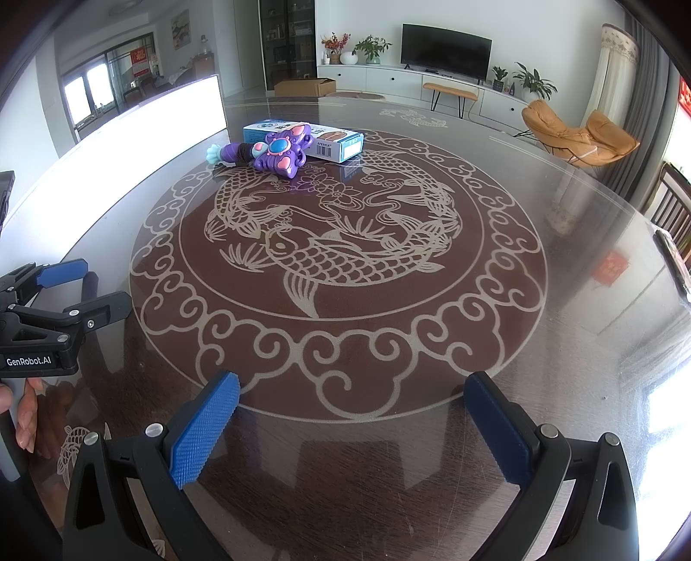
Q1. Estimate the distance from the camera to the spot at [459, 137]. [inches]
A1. Looks like 12.2in.

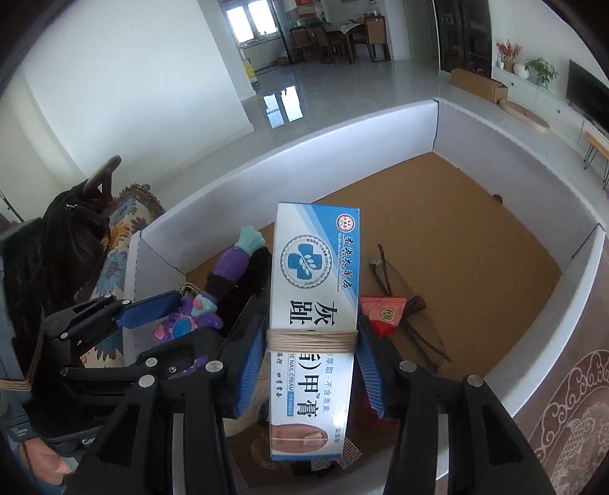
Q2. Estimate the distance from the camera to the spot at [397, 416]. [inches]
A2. Looks like 2.6in.

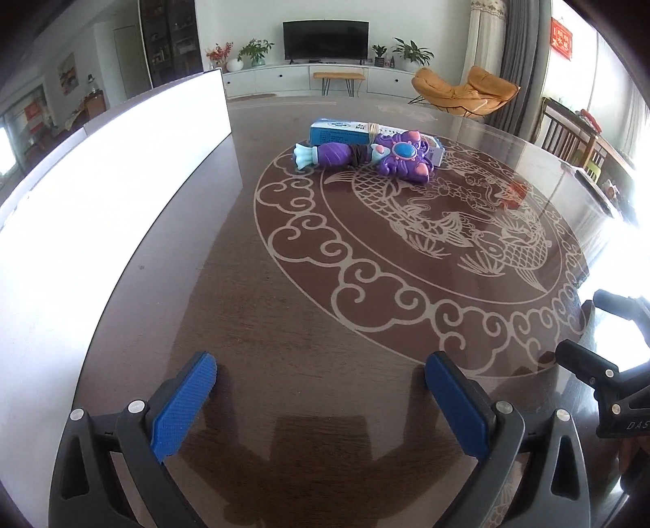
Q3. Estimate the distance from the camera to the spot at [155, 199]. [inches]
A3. Looks like 7.1in.

